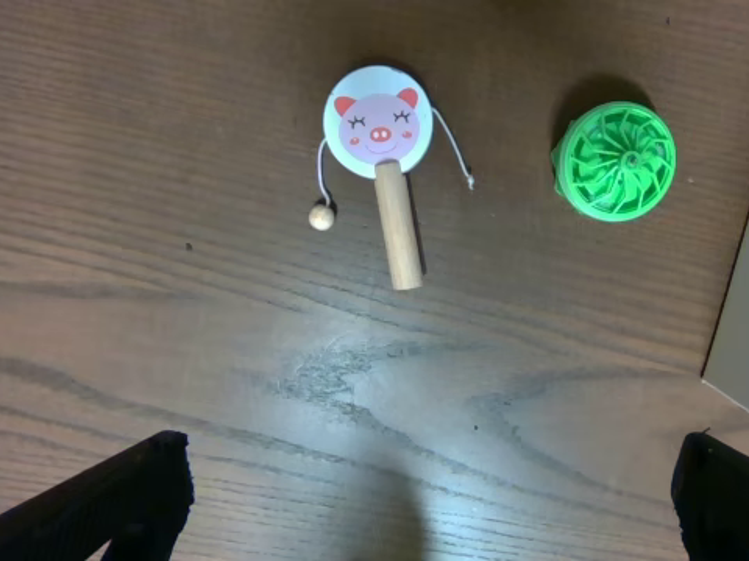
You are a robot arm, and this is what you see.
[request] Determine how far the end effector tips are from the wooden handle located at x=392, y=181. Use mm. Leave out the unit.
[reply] 157
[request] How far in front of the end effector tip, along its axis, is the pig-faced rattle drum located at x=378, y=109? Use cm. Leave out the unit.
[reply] 16.8
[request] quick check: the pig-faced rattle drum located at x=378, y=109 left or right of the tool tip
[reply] left
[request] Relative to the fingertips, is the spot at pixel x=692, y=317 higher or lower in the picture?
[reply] higher
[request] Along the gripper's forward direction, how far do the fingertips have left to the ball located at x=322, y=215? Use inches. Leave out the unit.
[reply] 6.2
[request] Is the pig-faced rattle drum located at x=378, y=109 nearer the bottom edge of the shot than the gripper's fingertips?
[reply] no
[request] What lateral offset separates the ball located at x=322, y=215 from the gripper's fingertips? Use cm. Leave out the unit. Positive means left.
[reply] 4.8
